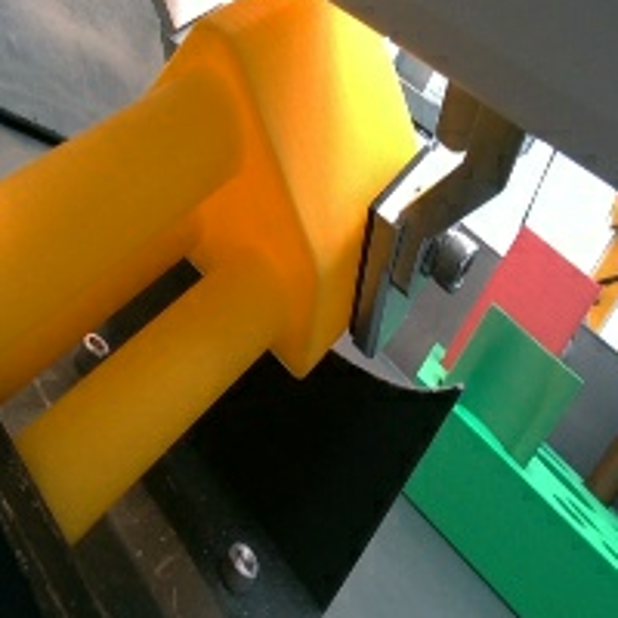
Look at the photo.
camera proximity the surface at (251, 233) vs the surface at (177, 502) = the surface at (251, 233)
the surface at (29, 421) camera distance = 12 centimeters
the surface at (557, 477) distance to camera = 37 centimeters
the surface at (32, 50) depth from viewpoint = 31 centimeters
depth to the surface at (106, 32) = 38 centimeters
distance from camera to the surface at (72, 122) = 34 centimeters
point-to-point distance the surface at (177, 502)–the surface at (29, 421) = 5 centimeters
